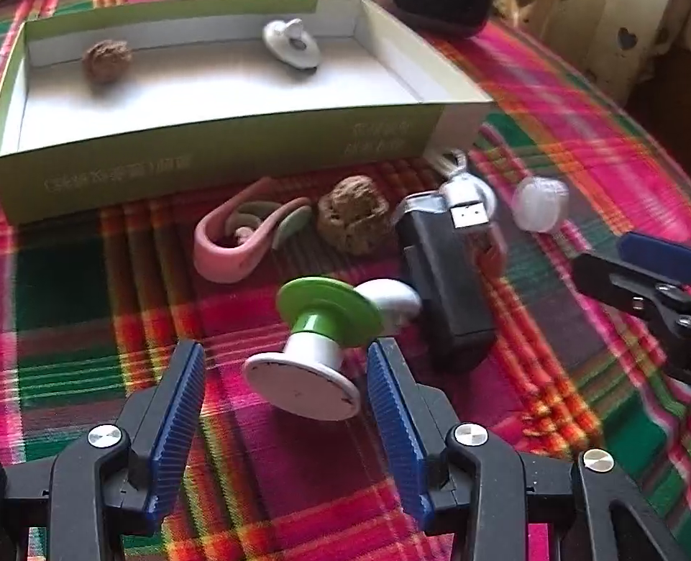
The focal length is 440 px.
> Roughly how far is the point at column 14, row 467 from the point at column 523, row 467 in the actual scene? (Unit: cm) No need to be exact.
~10 centimeters.
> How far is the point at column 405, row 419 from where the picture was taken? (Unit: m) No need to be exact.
~0.09 meters.
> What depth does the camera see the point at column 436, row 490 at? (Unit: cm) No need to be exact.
~7 centimeters.
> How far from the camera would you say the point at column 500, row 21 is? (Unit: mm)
~473 millimeters.
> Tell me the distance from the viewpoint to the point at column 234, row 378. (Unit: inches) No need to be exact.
~5 inches.
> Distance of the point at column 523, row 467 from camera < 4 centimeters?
No.
